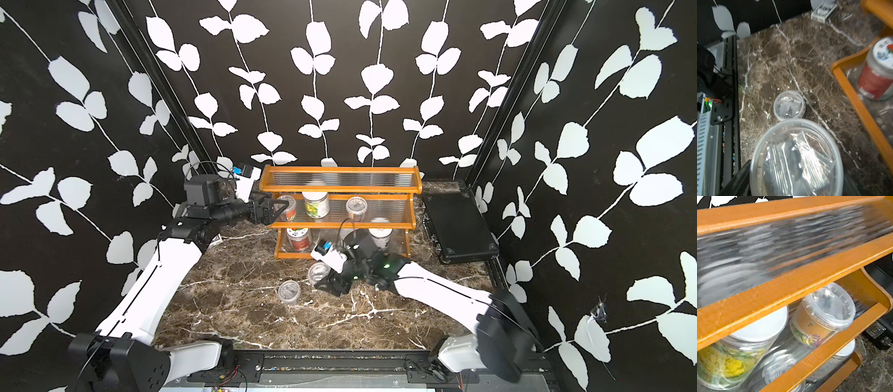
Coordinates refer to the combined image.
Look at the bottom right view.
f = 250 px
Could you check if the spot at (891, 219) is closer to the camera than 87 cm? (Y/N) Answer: Y
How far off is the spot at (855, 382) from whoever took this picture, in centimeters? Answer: Maybe 55.7 cm.
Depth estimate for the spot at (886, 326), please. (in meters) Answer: About 0.630 m.
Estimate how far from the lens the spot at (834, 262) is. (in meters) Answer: 0.235 m, roughly.
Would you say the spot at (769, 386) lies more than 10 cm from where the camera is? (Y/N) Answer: Y
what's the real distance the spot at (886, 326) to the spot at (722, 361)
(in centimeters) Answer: I get 50.1 cm.
